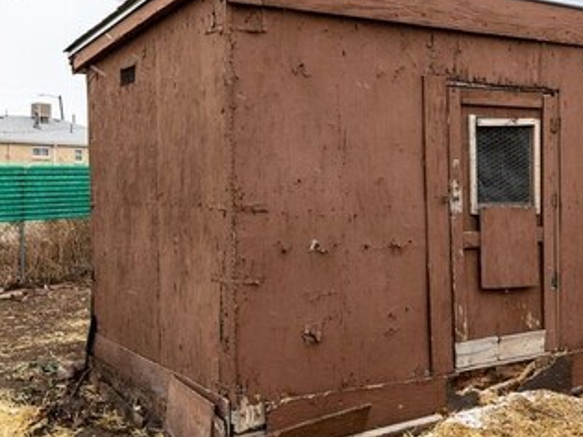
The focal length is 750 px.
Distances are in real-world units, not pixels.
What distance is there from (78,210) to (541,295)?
28.9ft

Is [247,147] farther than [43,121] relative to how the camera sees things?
No

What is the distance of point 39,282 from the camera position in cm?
1181

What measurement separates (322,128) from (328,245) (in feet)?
2.21

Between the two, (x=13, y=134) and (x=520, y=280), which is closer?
(x=520, y=280)

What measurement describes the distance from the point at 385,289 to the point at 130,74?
8.32 feet

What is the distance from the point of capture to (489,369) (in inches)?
195

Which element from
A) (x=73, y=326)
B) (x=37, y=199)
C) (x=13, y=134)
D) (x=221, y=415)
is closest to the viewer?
(x=221, y=415)

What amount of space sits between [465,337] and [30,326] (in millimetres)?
6071

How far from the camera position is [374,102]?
4.52 m

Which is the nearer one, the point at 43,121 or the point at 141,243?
the point at 141,243

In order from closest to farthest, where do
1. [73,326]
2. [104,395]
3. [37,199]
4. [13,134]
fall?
[104,395], [73,326], [37,199], [13,134]

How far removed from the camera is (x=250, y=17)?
13.5 ft

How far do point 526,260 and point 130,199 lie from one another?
2891mm

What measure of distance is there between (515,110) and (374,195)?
51.8 inches

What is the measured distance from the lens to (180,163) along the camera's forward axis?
4.69 metres

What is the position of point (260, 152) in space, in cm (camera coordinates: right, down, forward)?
(-17, -36, 415)

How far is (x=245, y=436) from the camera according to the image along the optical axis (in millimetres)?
4064

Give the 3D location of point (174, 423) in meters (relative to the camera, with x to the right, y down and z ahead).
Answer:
(-0.72, 1.27, 4.63)

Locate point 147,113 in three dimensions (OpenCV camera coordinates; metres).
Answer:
(-0.99, -0.72, 5.26)

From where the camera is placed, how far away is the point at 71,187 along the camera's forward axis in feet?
40.1

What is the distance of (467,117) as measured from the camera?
488 cm

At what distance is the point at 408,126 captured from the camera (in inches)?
182
